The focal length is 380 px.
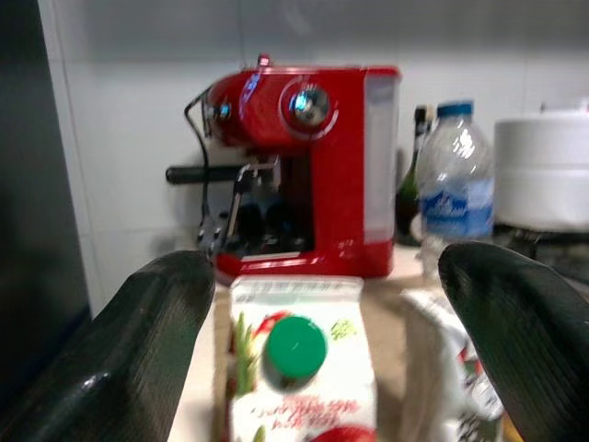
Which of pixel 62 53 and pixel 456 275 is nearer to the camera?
pixel 456 275

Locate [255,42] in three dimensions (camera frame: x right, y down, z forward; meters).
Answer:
(-0.069, -0.312, 0.652)

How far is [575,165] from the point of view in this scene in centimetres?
52.4

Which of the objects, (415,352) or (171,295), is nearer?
(171,295)

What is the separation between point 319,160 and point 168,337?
41.6cm

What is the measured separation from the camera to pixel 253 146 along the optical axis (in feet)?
1.542

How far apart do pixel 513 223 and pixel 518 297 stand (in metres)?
0.599

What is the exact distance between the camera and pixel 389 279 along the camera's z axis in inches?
20.34

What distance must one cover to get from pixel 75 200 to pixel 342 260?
1.524ft

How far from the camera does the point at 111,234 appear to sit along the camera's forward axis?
657 mm

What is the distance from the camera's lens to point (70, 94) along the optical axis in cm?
60.9

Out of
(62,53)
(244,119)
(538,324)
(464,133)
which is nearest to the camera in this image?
(538,324)

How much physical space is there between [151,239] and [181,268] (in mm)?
635

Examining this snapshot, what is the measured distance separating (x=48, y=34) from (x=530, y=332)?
0.750m

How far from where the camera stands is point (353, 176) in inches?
18.93

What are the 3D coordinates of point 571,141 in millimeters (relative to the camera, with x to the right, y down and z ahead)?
(389, -114, 522)

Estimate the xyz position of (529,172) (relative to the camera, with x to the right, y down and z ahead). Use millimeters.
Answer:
(351, -74, 557)

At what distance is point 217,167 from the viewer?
1.773ft

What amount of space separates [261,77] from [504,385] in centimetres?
42.5

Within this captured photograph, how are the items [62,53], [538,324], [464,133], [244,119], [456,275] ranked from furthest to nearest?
[62,53] > [244,119] > [464,133] > [456,275] > [538,324]

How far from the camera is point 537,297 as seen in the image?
0.218ft

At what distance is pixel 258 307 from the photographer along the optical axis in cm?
18.8

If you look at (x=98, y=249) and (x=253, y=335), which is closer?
(x=253, y=335)
